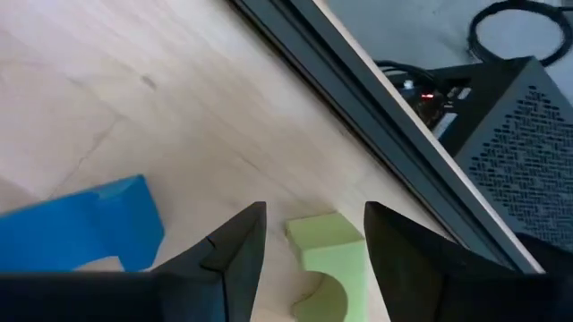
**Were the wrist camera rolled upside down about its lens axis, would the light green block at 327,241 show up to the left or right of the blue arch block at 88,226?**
Left

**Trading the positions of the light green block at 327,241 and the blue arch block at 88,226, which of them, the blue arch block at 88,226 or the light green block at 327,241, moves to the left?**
The light green block

